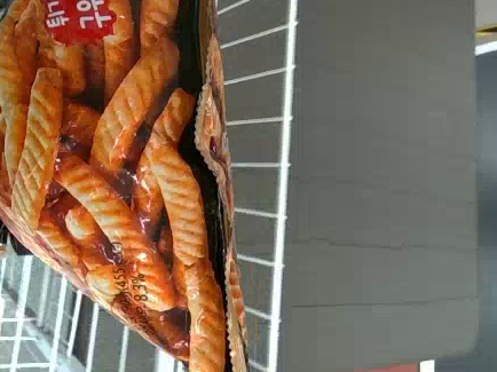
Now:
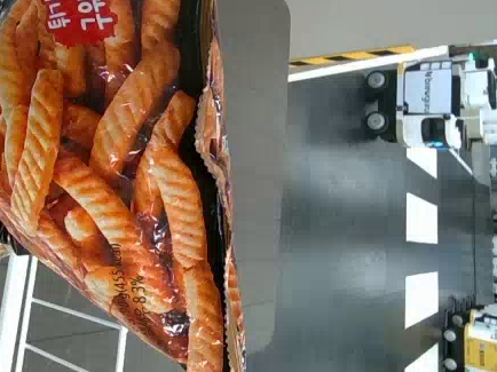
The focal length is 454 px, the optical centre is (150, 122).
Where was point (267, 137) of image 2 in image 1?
[451, 112]
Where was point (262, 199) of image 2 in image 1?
[450, 182]
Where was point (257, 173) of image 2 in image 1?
[440, 152]
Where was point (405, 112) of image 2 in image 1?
out of view
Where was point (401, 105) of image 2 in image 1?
out of view
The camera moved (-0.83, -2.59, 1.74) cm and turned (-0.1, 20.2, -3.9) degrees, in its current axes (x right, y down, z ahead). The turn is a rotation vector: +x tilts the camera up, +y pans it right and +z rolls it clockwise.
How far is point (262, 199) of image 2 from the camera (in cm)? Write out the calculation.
Match in image 1: (450, 182)
Lens distortion: small
Corrected for the turn = (450, 182) rotated by (0.1, -20.2, 3.9) degrees = (253, 185)
Parallax in y = 185 − 199 = -14 px
Pixels from centre = 185 − 122 = 63 px
Depth = (focal length × move down − pixels from centre × move ahead) ÷ parallax = (454 × (-2.59) − 63 × 1.74) ÷ (-14) = (-1175.86 − 109.62) ÷ (-14) = -1285.48 ÷ (-14) = 91.8 cm
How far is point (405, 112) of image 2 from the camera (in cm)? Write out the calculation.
Match in image 1: out of view, so can't triangulate
Depth ≈ 366.9 cm
